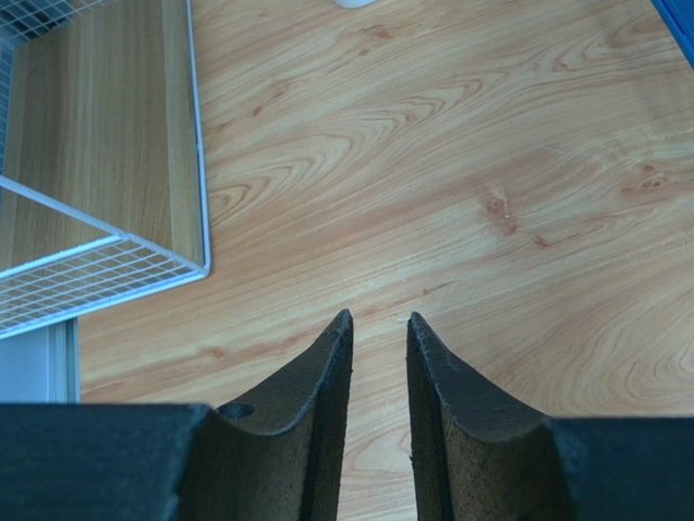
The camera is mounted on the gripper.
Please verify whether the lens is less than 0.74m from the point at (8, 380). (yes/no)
yes

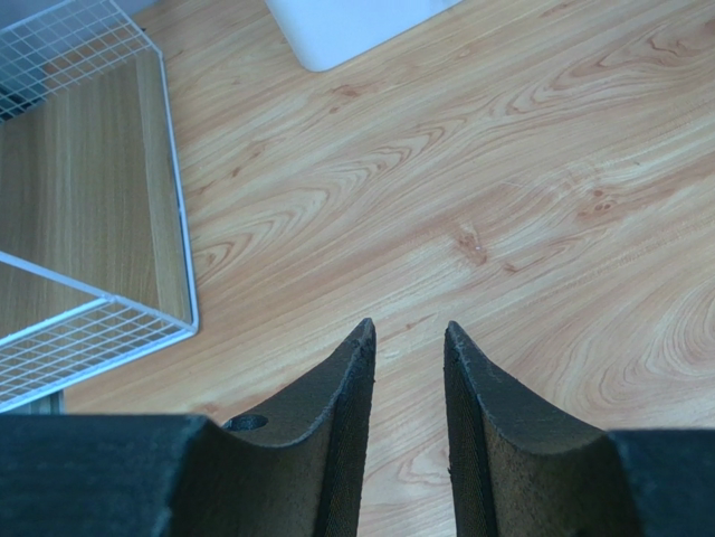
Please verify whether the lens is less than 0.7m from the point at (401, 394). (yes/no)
yes

